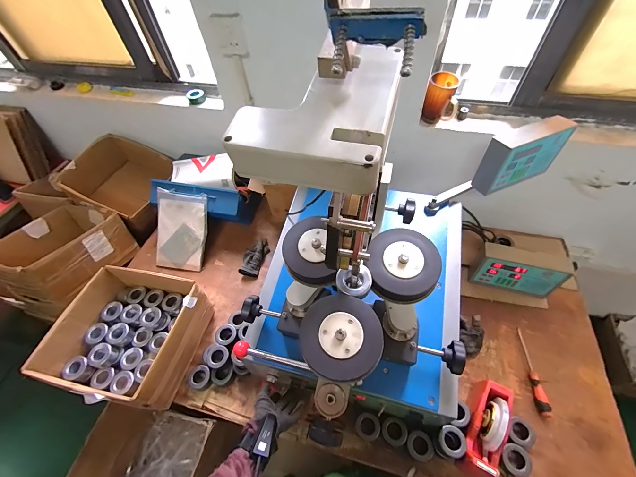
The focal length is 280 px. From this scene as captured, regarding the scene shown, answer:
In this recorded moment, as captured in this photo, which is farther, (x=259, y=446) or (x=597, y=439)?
(x=597, y=439)

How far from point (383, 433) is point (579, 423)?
0.505 metres

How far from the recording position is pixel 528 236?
3.305 ft

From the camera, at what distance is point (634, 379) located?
42.71 inches

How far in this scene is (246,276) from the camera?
1.001m

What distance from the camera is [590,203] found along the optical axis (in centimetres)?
101.0

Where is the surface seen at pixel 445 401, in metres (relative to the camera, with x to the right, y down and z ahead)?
(0.270, 0.345, 0.595)

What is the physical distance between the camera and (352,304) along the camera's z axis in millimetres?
476

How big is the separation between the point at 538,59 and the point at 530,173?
0.933 feet

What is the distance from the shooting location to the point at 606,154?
821mm

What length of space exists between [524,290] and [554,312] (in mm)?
106

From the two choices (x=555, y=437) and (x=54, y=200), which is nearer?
(x=555, y=437)

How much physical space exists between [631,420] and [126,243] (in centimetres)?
217.0

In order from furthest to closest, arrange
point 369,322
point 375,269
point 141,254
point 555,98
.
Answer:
point 141,254 → point 555,98 → point 375,269 → point 369,322

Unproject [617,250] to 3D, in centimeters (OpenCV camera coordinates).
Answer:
(113.6, 4.4, 106.5)

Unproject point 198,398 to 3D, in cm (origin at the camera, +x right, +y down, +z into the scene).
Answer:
(-33.0, 44.3, 77.8)

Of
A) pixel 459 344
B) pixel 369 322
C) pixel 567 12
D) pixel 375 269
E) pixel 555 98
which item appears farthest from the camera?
pixel 555 98

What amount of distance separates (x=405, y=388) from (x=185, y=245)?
82.4cm

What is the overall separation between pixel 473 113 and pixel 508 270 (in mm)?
483

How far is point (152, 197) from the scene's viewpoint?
1064 mm

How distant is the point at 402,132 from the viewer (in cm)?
86.6

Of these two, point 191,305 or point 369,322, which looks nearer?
point 369,322

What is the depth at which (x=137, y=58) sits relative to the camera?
1019mm
